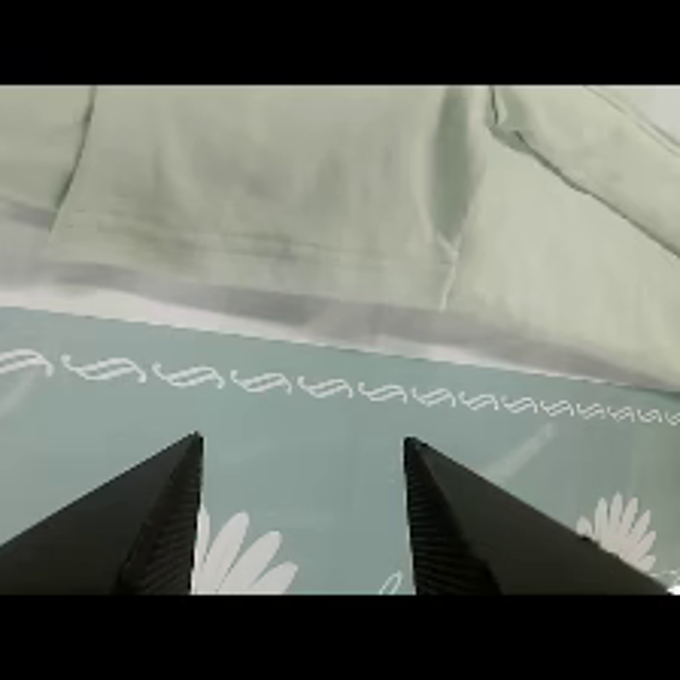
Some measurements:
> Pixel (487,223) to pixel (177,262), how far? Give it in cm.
17.7 cm
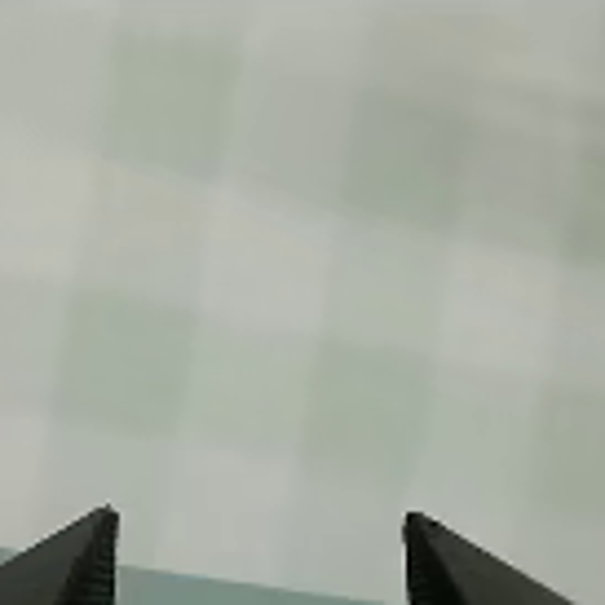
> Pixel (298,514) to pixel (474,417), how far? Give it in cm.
6.7 cm
